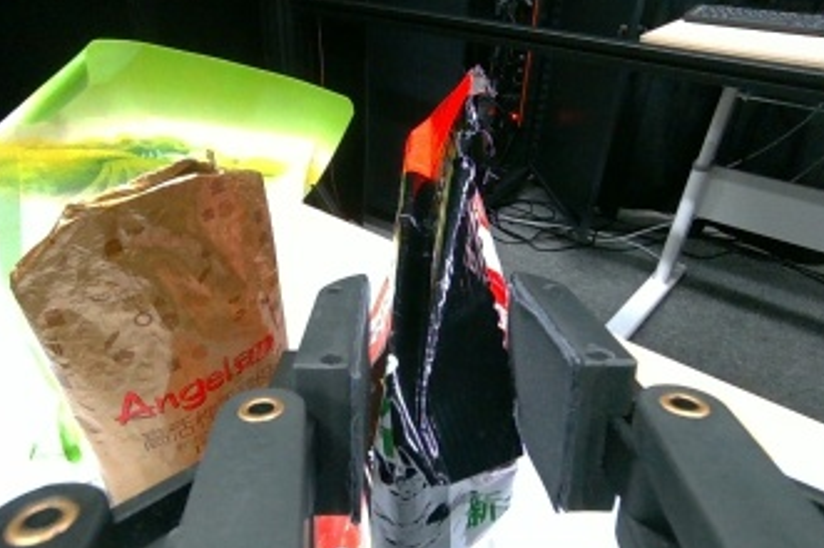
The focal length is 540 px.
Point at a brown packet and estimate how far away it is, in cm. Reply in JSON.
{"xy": [145, 285], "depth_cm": 17.7}
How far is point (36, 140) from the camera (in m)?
0.208
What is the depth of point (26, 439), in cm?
31.0
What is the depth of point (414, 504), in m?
0.084
